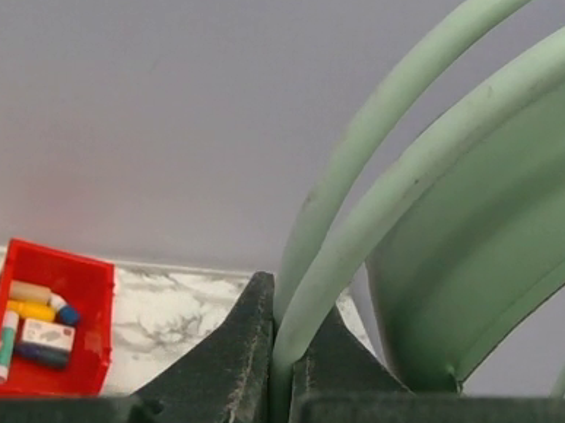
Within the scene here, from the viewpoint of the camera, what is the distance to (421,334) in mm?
107

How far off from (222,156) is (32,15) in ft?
0.926

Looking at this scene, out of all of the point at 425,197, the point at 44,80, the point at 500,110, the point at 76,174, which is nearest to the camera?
the point at 500,110

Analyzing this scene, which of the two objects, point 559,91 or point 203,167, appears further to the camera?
point 203,167

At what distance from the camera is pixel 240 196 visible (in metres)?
0.865

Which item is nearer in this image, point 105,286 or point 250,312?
point 250,312

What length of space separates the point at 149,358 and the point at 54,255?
0.178 m

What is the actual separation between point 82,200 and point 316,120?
303 millimetres

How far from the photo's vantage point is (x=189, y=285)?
3.041 ft

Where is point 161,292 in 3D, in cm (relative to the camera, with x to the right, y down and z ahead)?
(-16.7, 11.2, 89.2)

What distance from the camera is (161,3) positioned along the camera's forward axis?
0.606 meters

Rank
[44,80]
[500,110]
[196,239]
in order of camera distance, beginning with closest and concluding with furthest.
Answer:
[500,110] → [44,80] → [196,239]

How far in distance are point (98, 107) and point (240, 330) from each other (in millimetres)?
621

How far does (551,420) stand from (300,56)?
0.696 metres

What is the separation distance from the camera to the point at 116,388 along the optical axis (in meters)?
0.758

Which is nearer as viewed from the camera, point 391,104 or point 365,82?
point 391,104

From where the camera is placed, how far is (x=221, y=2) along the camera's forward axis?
62.1cm

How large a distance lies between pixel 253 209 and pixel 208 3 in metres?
0.340

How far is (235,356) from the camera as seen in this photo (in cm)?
9.3

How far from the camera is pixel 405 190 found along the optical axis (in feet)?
0.301

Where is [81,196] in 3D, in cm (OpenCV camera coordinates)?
(-24.2, -1.9, 77.9)

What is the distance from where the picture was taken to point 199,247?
3.035 ft

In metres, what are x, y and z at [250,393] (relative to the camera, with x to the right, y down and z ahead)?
(-0.004, 0.023, 0.080)
